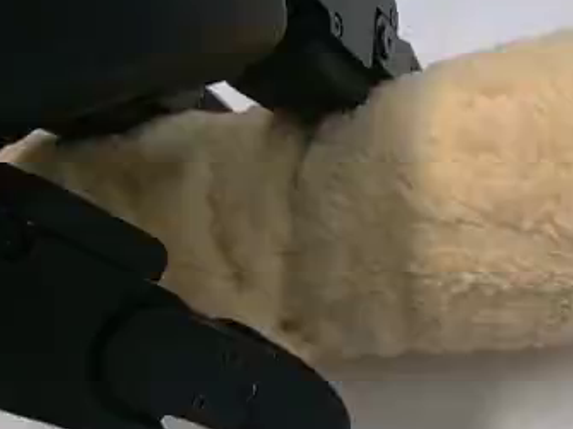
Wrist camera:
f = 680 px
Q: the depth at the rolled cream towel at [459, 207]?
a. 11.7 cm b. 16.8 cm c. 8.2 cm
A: a
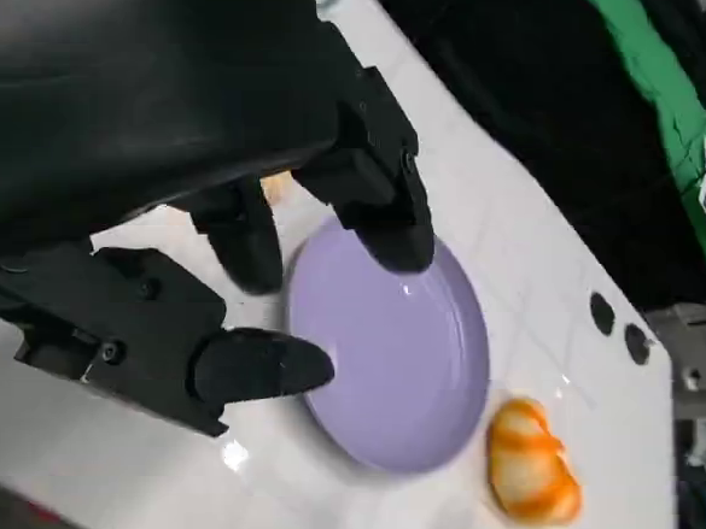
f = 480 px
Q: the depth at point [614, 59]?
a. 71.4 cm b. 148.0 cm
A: a
